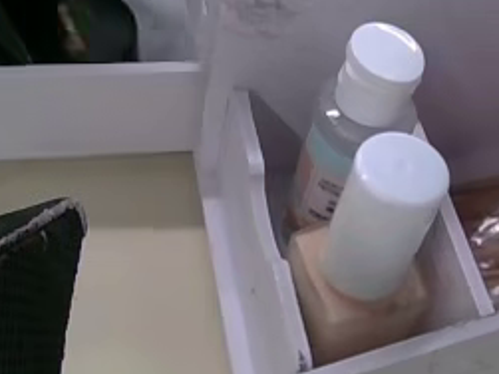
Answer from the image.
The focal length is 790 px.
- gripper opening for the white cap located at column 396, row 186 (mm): 23
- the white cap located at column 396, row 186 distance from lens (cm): 18.8
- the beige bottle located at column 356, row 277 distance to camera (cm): 20.7
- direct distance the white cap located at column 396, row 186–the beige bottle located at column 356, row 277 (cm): 3.2
